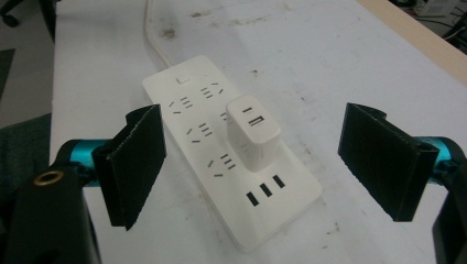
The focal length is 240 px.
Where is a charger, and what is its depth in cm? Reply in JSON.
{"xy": [253, 129], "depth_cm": 18.5}
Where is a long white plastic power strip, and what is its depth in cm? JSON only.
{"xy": [260, 199], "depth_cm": 19.8}
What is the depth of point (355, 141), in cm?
10.0
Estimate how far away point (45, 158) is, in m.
0.34
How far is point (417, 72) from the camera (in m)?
0.32
